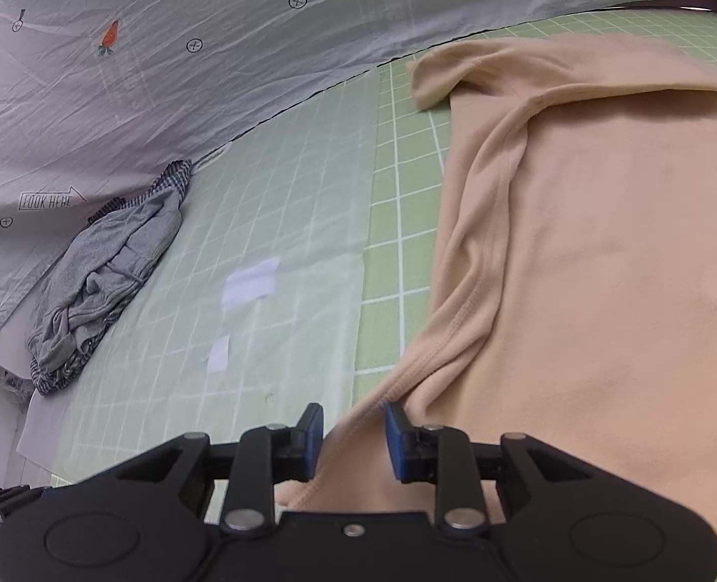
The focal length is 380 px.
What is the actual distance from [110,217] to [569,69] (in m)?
0.67

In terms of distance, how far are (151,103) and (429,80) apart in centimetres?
51.1

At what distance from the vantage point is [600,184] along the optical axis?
0.636 ft

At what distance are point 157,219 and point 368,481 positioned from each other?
0.48 meters

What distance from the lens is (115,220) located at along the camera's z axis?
48.7cm

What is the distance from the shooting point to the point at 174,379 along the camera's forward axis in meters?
0.28

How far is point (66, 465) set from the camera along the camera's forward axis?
29.4 centimetres

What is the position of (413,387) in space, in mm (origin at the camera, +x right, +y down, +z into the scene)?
(25, 44, 165)

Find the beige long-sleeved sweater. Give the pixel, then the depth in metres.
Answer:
(601,272), 0.165 metres

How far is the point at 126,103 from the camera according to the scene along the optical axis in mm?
527

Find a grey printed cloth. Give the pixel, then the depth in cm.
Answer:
[147,70], 50.1 cm

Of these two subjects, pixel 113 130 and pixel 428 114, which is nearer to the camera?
pixel 428 114

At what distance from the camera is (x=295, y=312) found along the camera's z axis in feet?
0.83

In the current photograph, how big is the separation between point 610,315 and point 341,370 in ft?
0.48

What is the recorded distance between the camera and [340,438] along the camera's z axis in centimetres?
14.1

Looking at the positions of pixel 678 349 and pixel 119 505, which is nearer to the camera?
pixel 119 505

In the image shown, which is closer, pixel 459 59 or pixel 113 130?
pixel 459 59

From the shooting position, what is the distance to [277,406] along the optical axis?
0.699 ft

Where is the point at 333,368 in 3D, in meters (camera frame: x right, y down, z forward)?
(-0.014, 0.044, 0.211)
